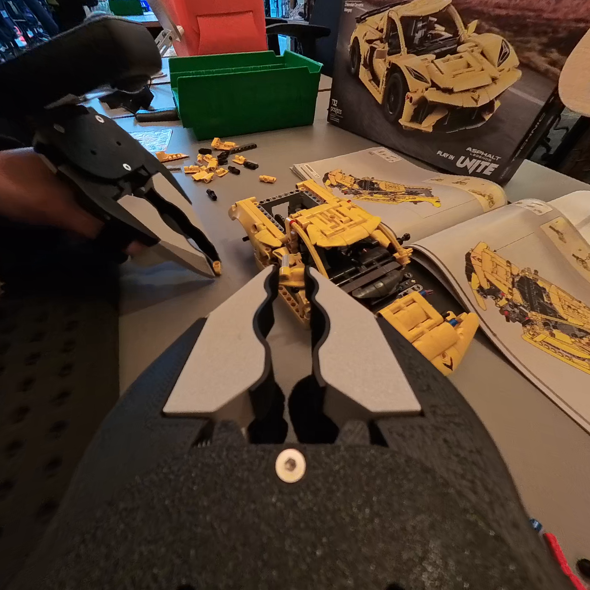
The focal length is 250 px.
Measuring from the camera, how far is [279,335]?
222 millimetres

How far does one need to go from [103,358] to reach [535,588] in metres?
0.244

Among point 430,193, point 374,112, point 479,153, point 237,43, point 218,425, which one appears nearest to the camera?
point 218,425

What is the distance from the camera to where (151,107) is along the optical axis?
2.122 ft

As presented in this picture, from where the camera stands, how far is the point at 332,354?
79 mm

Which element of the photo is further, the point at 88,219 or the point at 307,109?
the point at 307,109

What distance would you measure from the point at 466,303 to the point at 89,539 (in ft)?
0.858

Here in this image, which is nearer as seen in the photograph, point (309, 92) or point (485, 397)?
point (485, 397)

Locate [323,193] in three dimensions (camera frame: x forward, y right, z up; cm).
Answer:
(28.9, 3.3, 11.8)

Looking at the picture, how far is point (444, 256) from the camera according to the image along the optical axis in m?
0.238

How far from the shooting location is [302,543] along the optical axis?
40mm

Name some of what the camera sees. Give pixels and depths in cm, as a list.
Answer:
- half-built yellow car [319, 242]: 19.7 cm
- open instruction booklet [526, 261]: 25.0 cm
- grey desk [166, 303]: 24.5 cm
- green bin [245, 99]: 48.0 cm

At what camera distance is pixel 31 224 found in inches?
7.88

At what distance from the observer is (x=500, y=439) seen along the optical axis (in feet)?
0.556

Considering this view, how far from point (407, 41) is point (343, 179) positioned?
0.752 feet

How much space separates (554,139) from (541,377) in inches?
87.00

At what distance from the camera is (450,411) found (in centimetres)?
6.3

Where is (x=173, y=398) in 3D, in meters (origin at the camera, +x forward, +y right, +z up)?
(0.066, -0.033, -0.028)
